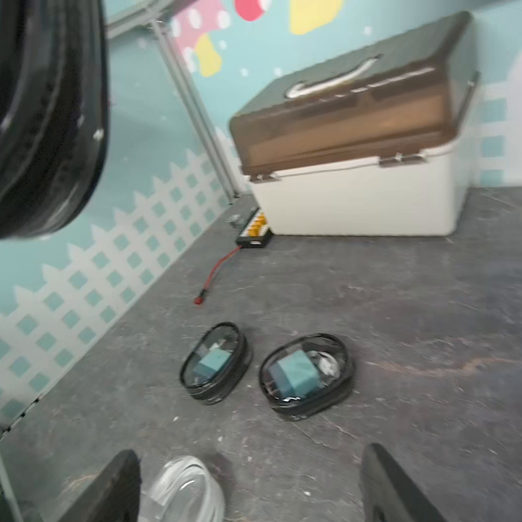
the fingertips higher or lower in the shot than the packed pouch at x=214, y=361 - lower
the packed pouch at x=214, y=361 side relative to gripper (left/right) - left
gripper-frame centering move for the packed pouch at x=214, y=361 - left: 0.044 m and down: 0.191 m
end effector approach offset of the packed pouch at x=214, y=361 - 0.291 m
